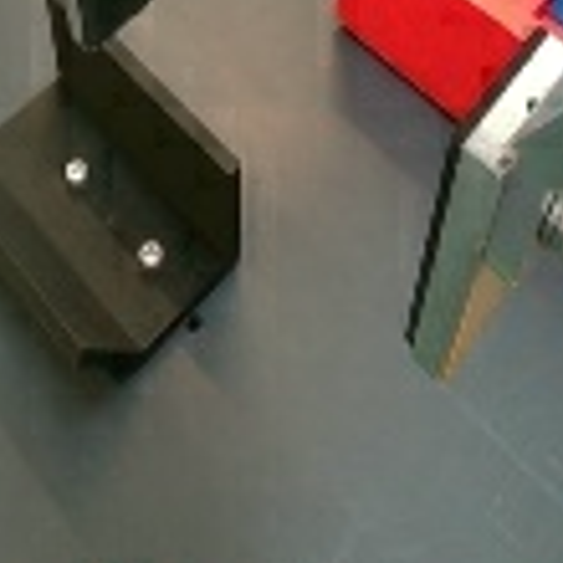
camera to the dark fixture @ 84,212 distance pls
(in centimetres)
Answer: 35.4 centimetres
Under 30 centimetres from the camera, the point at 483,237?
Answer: yep
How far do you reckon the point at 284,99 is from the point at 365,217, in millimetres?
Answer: 67 millimetres
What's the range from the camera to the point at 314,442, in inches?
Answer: 12.5 inches
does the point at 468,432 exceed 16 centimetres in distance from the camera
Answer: yep
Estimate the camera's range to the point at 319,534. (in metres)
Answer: 0.301 metres
